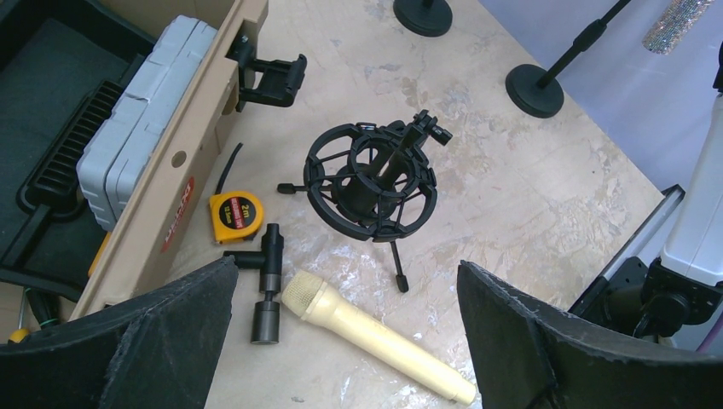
Current distance from fingertips to the yellow tape measure near [237, 209]?
29.9 centimetres in a straight line.
Does the black T-shaped adapter lie closer than 10 centimetres to the tips of the claw? Yes or no?
no
Which side would I find the cream microphone near [312, 298] on relative to my fingers, left or right?
For the cream microphone near [312, 298], it's left.
Approach-axis distance from fingertips to the cream microphone near [312, 298], please.
9.7 centimetres along the approach axis.
